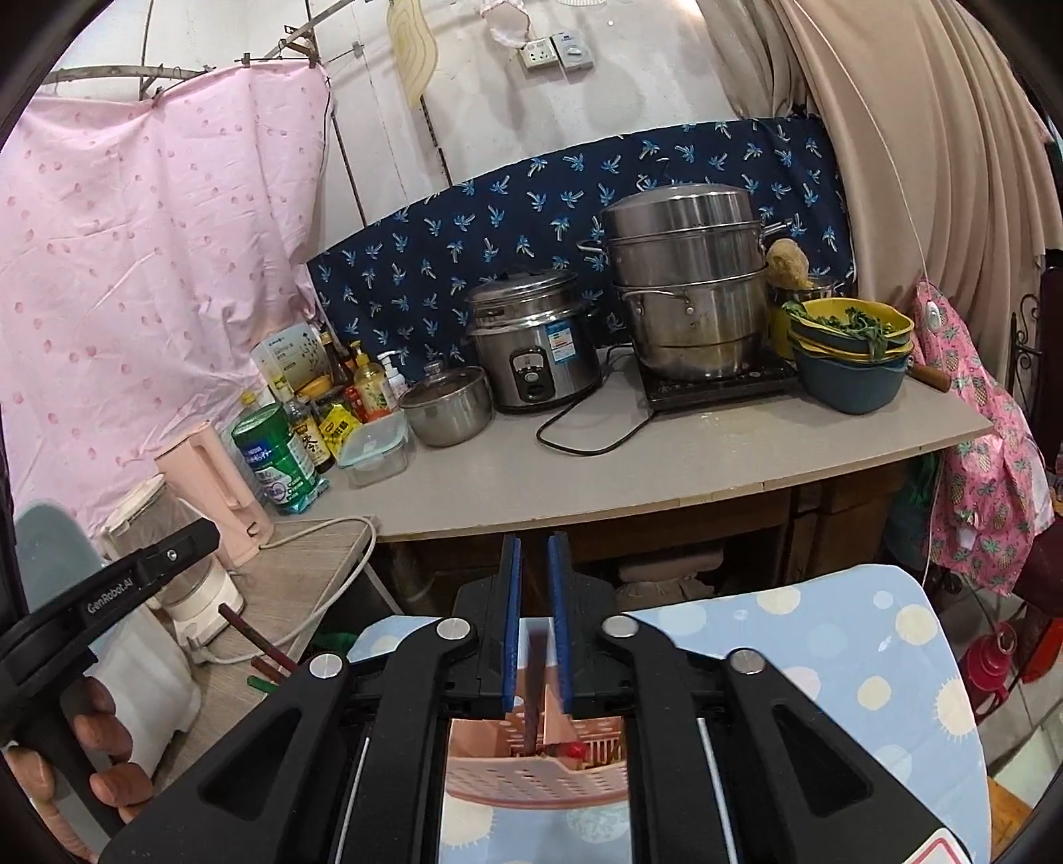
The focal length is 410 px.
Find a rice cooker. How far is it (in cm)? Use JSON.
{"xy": [529, 331], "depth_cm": 73.2}
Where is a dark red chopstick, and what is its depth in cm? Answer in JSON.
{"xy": [274, 655], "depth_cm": 17.9}
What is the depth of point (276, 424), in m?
0.677
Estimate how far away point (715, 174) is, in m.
0.743
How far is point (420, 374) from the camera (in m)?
1.161
